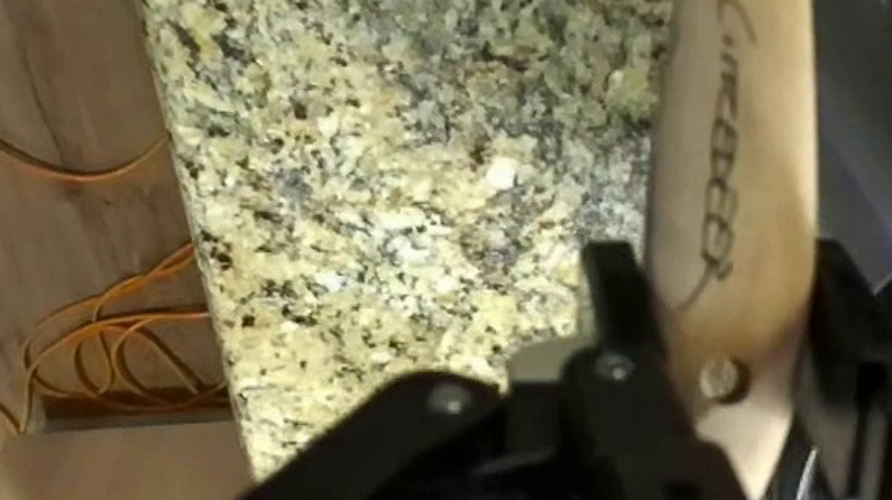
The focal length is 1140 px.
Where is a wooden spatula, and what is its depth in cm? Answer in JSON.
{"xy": [733, 128], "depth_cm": 15.6}
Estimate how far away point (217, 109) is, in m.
0.453
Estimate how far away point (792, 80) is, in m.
0.157
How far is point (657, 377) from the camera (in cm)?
12.6
